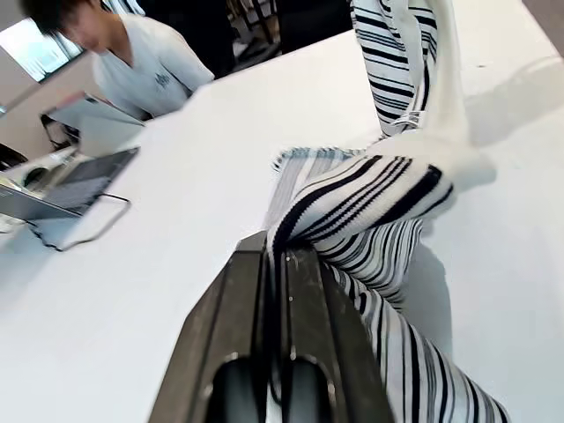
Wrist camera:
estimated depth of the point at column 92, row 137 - 0.819 meters
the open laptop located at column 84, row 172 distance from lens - 0.790 meters
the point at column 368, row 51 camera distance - 0.217 meters
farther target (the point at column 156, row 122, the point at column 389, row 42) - the point at column 156, row 122
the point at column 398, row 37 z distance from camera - 0.192 meters
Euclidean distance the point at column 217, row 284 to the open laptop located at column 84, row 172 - 0.940 meters
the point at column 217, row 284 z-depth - 0.066 meters
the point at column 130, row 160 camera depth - 0.717 meters
